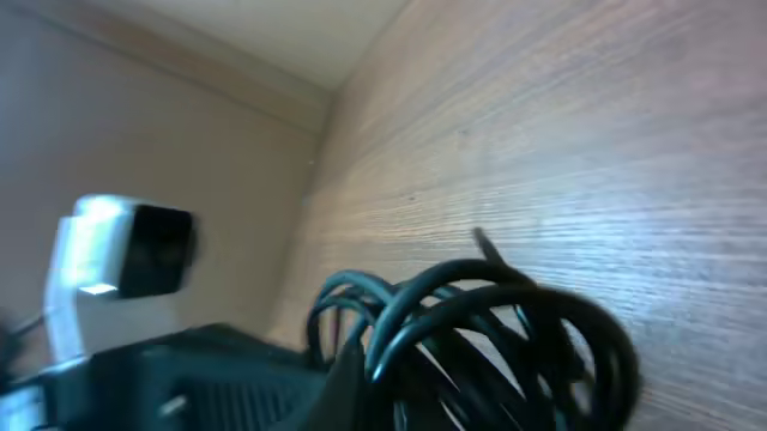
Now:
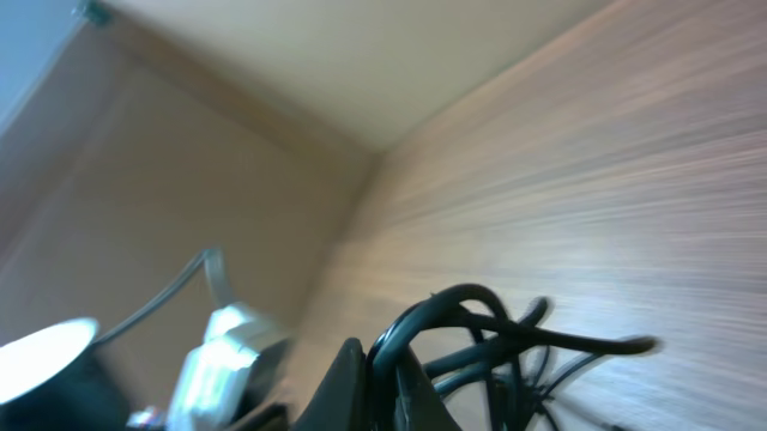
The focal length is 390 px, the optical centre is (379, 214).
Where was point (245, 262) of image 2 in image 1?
[208, 233]
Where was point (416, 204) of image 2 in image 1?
[384, 125]
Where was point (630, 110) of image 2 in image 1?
out of view
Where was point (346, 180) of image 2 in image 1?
[305, 124]
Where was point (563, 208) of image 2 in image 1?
[576, 61]
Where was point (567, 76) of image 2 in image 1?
out of view
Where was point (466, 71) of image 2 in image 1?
out of view
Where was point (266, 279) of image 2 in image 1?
[236, 248]
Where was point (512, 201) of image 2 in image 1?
[502, 79]
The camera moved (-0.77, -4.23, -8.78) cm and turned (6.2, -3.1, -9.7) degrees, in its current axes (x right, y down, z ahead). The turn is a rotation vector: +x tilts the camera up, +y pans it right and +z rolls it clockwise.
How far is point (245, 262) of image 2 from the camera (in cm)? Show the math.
Match in image 1: (208, 233)
Lens distortion: small
Without the rotation = (208, 233) rotated by (-6.2, 3.1, 9.7) degrees = (227, 248)
Shift in x = 227 - 245 = -18 px
Pixels from centre = 227 - 379 = -152 px
Depth = (focal length * move right - pixels from centre * move ahead) / shift = (390 * (-0.77) - (-152) * (-8.78)) / (-18) = (-300.3 - 1334.56) / (-18) = -1634.86 / (-18) = 90.8 cm
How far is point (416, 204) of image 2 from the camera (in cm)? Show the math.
Match in image 1: (384, 125)
Lens distortion: small
Without the rotation = (384, 125) rotated by (-6.2, 3.1, 9.7) degrees = (416, 172)
Shift in y = 172 - 204 = -32 px
Pixels from centre = 172 - 214 = -42 px
Depth = (focal length * move down - pixels from centre * move ahead) / shift = (390 * (-4.23) - (-42) * (-8.78)) / (-32) = (-1649.7 - 368.76) / (-32) = -2018.46 / (-32) = 63.1 cm
